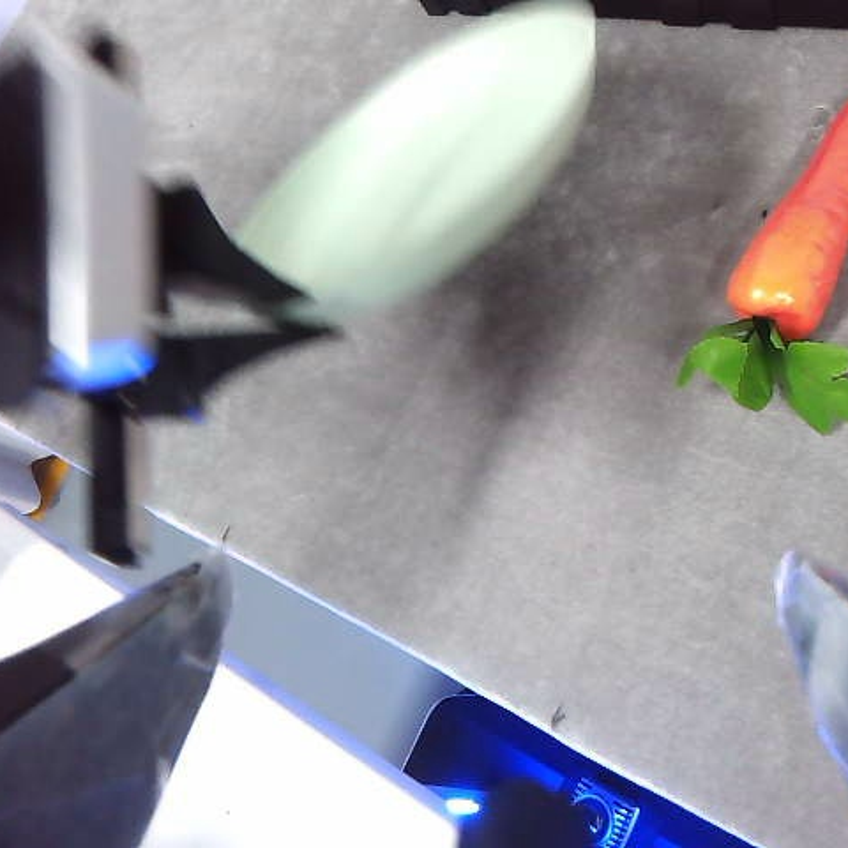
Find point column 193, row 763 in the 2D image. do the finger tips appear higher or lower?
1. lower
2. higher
2.
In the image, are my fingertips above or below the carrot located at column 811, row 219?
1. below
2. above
1.
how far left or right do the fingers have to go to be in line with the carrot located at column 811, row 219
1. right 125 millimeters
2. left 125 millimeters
1.
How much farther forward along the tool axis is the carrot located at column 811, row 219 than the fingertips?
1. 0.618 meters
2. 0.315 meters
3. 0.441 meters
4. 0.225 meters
4.
